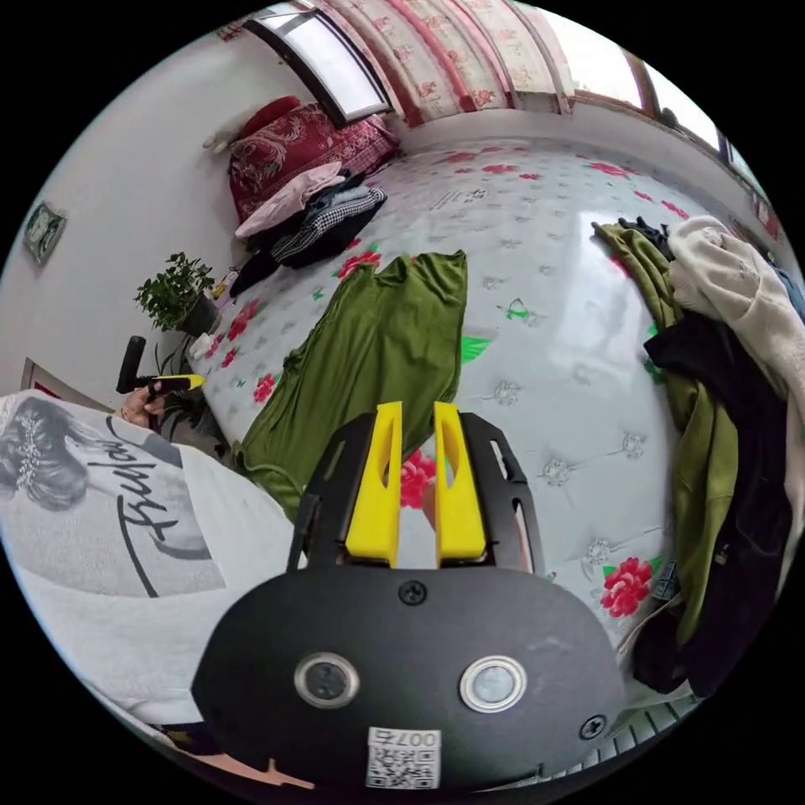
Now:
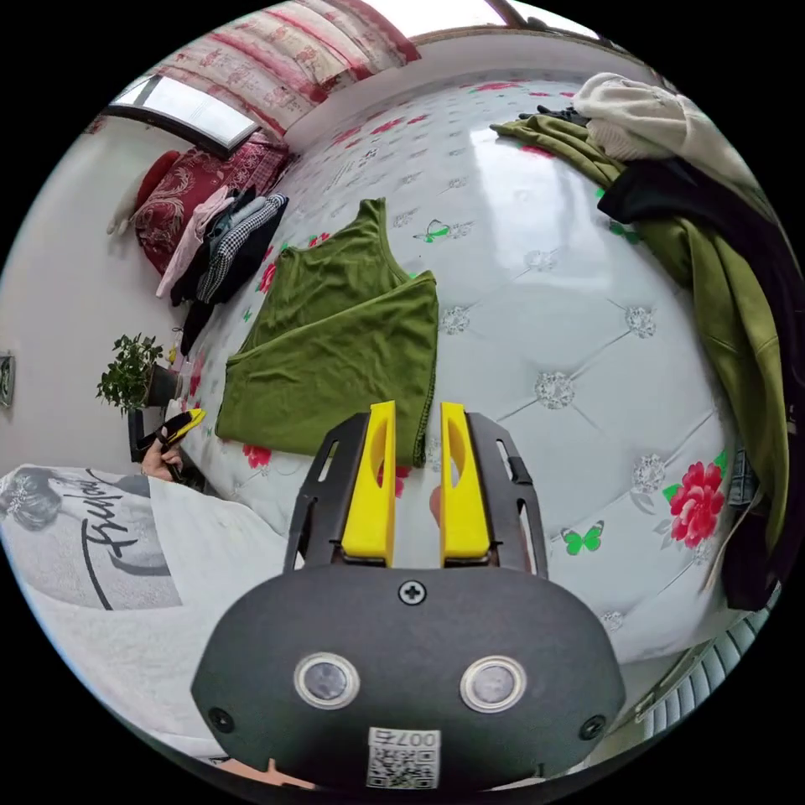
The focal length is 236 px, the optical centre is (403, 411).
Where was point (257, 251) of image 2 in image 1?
[344, 237]
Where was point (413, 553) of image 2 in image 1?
[412, 557]
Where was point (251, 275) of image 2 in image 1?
[331, 257]
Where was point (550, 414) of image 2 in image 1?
[547, 488]
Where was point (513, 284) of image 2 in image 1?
[557, 385]
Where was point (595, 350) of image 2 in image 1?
[593, 456]
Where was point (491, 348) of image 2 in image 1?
[525, 426]
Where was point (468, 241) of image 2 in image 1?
[538, 332]
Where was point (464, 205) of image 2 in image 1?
[546, 296]
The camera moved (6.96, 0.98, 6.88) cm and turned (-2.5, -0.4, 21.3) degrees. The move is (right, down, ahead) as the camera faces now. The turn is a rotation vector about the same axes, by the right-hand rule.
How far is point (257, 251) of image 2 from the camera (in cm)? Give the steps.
Match in image 1: (344, 237)
Lens distortion: too large to triangulate
Depth by eye ~ 56.0 cm
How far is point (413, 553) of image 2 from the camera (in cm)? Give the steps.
Match in image 1: (412, 557)
Lens distortion: too large to triangulate
Depth by eye ~ 21.5 cm
